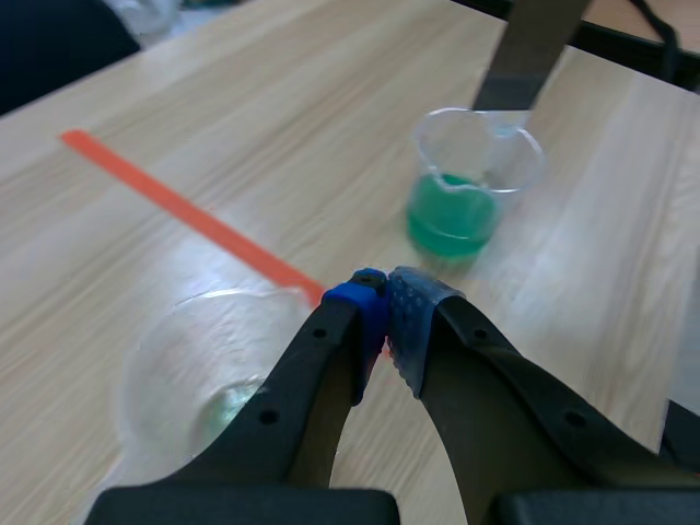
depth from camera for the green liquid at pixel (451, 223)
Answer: The depth of the green liquid at pixel (451, 223) is 31.9 cm.
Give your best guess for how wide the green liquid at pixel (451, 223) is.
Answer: The green liquid at pixel (451, 223) is approximately 6.9 cm in width.
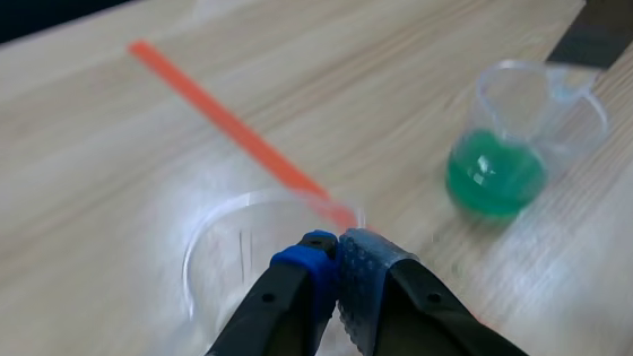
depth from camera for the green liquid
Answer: The depth of the green liquid is 32.4 cm.
